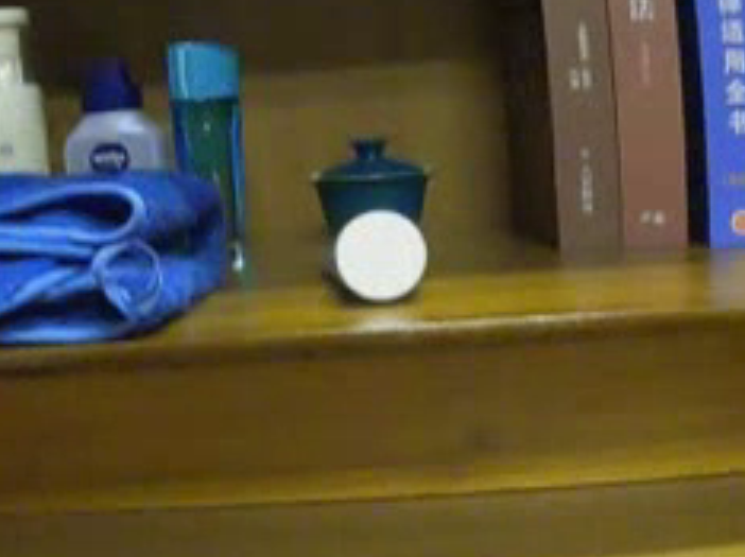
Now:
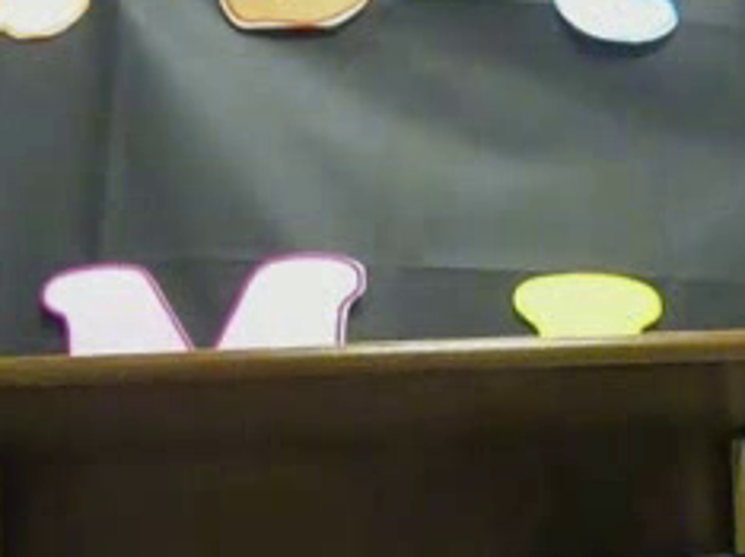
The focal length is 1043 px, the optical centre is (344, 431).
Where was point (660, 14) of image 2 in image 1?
out of view
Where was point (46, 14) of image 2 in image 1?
out of view
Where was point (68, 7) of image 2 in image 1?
out of view
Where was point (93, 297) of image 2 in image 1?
out of view
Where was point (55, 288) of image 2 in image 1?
out of view
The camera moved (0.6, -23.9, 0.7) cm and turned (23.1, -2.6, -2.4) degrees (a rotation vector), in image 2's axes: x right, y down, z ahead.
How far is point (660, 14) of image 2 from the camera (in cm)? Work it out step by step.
Same point in image 1: out of view, so can't triangulate
Depth ≈ 132.1 cm
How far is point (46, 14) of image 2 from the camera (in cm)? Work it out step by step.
Same point in image 1: out of view, so can't triangulate
Depth ≈ 123.8 cm
